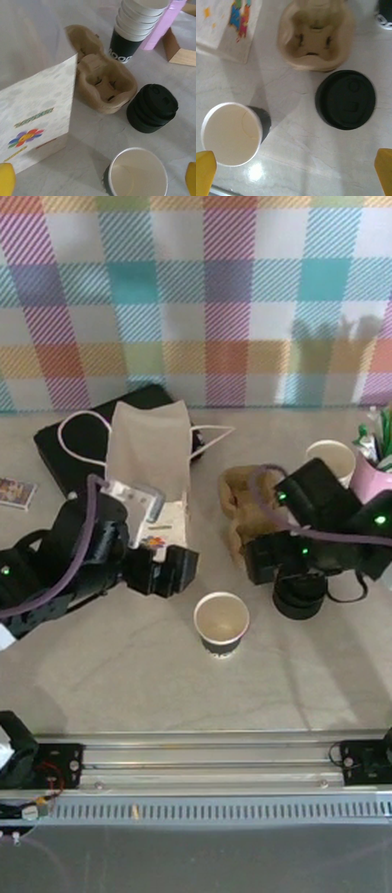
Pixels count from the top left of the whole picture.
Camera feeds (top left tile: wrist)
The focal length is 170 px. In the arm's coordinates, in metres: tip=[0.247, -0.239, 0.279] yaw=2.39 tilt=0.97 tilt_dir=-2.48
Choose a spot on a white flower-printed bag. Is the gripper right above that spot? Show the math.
White flower-printed bag: at (21, 124)
Going straight down, the gripper lands at: (67, 191)
Offset right in the image: about -0.059 m
Offset up in the image: about 0.049 m
Image right, in the arm's axes = (cos(yaw), sin(yaw)) = (cos(2.39), sin(2.39)) = (-0.731, 0.683)
Image up, in the arm's axes = (-sin(yaw), cos(yaw)) = (-0.683, -0.731)
Move = offset right * image right + offset up * image up = -0.059 * (-0.731, 0.683) + 0.049 * (-0.683, -0.731) = (0.010, -0.076) m
New position = tip + move = (0.247, -0.239) + (0.010, -0.076) = (0.257, -0.315) m
Length of the move = sqrt(0.010^2 + (-0.076)^2) = 0.077 m
Lined up (within 0.02 m)? 0.077 >= 0.02, so no
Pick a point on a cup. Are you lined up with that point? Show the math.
Cup: at (138, 179)
Going straight down, the gripper lands at: (67, 191)
Offset right in the image: about 0.130 m
Offset up in the image: about 0.020 m
Image right, in the arm's axes = (cos(yaw), sin(yaw)) = (cos(2.39), sin(2.39)) = (-0.731, 0.683)
Image up, in the arm's axes = (-sin(yaw), cos(yaw)) = (-0.683, -0.731)
Move = offset right * image right + offset up * image up = 0.130 * (-0.731, 0.683) + 0.020 * (-0.683, -0.731) = (-0.109, 0.074) m
New position = tip + move = (0.247, -0.239) + (-0.109, 0.074) = (0.138, -0.165) m
Length of the move = sqrt((-0.109)^2 + 0.074^2) = 0.132 m
Lined up (within 0.02 m)? 0.132 >= 0.02, so no
